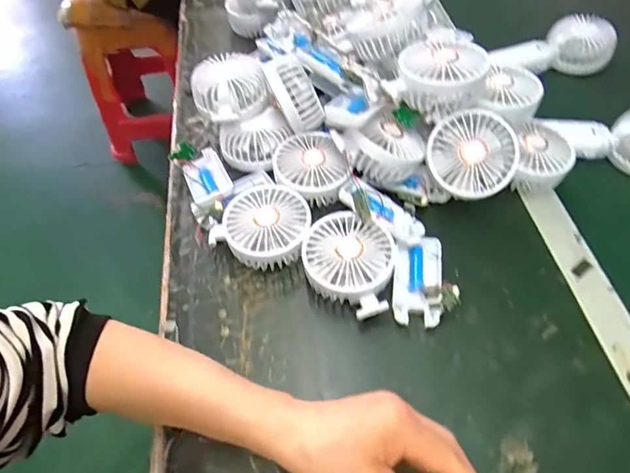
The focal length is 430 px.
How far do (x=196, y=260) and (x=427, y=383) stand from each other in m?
0.260

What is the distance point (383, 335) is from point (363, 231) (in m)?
0.100

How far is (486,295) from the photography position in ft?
1.399

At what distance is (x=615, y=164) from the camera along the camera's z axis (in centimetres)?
53.2

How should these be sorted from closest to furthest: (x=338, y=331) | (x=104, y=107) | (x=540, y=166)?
(x=338, y=331)
(x=540, y=166)
(x=104, y=107)

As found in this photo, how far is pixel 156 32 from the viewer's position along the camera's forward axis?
126.1cm

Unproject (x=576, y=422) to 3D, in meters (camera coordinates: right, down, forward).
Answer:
(0.213, 0.152, 0.354)

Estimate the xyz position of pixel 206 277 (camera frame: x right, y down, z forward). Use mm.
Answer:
(-113, 42, 449)

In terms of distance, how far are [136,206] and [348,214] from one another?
5.259 feet

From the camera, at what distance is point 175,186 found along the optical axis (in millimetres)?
533

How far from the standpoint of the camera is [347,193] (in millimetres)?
442

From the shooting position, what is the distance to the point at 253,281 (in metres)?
0.443

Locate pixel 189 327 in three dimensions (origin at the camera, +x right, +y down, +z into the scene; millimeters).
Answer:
(-118, 86, 410)

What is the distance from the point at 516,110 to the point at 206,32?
1.790ft

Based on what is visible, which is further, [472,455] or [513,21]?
[513,21]

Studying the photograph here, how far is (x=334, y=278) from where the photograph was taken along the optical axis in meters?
0.394

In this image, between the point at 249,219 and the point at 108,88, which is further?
the point at 108,88

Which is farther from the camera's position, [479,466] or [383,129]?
[383,129]

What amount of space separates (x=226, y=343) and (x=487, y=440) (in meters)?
0.238

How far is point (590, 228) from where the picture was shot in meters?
0.563

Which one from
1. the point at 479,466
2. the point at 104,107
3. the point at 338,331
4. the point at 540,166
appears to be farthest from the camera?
the point at 104,107

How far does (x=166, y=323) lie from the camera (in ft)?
1.376

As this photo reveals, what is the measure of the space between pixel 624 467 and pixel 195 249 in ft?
1.393
